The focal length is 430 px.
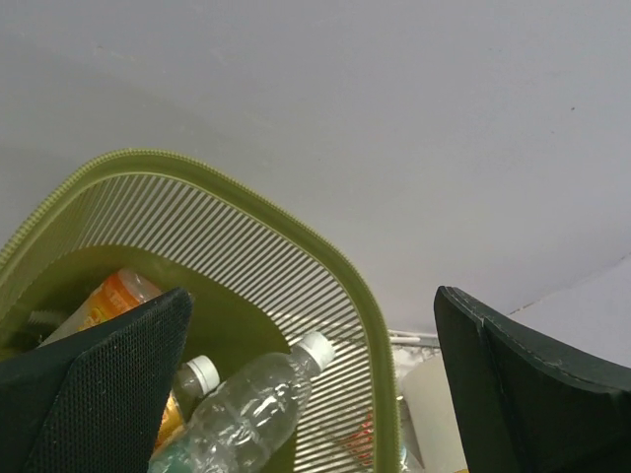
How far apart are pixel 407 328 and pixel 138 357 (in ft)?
2.793

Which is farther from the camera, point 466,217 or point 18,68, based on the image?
point 466,217

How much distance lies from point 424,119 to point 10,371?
37.2 centimetres

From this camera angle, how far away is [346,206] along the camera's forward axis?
48.5cm

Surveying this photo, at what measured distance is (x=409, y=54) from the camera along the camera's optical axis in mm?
327

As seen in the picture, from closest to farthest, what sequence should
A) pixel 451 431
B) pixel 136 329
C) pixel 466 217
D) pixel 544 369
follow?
pixel 544 369
pixel 136 329
pixel 466 217
pixel 451 431

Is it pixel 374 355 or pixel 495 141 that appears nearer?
pixel 374 355

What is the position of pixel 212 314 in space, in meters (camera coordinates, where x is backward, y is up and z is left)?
(-0.404, -0.074, 0.096)

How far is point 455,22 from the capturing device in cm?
31.0

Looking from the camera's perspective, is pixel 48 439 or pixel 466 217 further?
pixel 466 217

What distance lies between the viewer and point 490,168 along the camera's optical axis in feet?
1.561

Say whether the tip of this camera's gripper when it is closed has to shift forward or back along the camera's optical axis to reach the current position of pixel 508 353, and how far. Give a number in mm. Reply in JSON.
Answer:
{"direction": "back", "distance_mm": 61}

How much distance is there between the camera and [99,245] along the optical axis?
31.6cm

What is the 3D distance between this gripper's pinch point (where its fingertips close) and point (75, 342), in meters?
0.074

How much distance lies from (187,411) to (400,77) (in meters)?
0.315

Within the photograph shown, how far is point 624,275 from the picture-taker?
0.861m

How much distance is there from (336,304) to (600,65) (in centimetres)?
31.9

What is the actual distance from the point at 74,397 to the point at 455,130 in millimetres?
397

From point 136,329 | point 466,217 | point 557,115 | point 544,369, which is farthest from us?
point 466,217

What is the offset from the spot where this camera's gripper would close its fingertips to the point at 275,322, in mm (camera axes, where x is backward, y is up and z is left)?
(-251, -60, 36)

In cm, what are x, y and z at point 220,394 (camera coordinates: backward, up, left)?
(-32.4, -12.0, 7.2)

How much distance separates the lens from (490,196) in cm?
53.0

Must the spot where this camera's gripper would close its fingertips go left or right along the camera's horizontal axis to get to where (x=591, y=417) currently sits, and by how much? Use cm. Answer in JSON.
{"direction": "right", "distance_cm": 4.2}

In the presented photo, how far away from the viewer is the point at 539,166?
49.0 cm

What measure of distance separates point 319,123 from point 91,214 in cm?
19.4

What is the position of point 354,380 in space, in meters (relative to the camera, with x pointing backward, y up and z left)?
(-0.340, -0.116, -0.031)

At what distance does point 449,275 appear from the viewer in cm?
71.8
